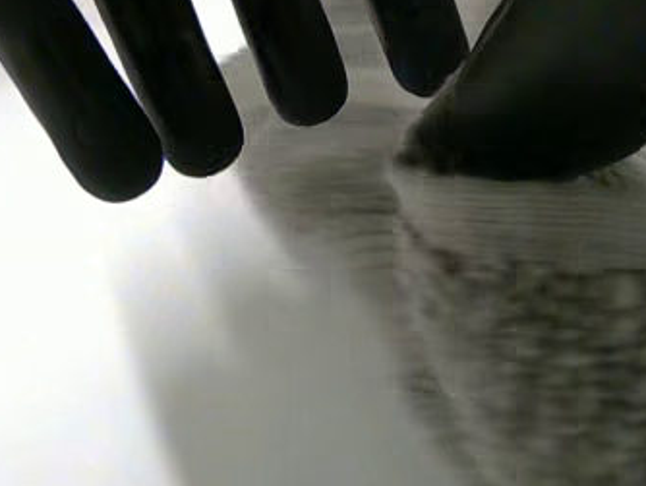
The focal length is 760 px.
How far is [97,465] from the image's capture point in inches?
7.15

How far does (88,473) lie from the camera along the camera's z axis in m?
0.181

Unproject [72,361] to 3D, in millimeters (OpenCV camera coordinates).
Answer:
(-70, 33, 216)

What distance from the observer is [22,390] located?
215 millimetres

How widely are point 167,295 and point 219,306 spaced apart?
0.023 metres

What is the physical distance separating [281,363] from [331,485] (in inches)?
1.45

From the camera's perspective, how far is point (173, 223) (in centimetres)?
24.8

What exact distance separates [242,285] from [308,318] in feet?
0.097

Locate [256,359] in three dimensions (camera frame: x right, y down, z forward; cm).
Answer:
(-1.6, 2.8, 18.6)

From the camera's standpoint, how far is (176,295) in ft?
0.717

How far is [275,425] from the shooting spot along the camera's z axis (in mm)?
168

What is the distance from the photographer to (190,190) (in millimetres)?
258

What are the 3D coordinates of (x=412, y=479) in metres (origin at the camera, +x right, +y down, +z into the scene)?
(0.017, 0.044, 0.144)

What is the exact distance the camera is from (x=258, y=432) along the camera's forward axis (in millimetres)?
168

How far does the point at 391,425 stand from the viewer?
0.508 feet
